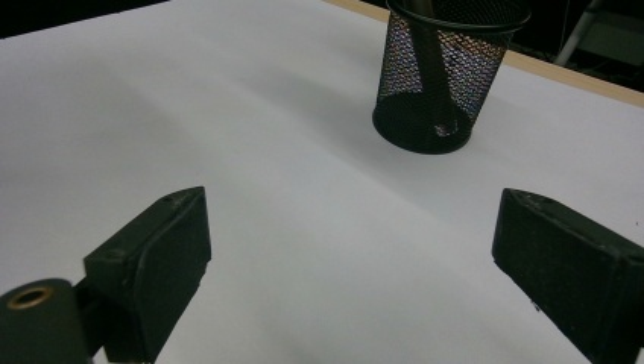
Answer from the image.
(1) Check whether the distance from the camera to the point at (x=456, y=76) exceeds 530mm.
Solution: No.
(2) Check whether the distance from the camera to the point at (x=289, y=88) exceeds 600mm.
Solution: No.
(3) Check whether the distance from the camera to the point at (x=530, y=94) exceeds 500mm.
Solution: No.
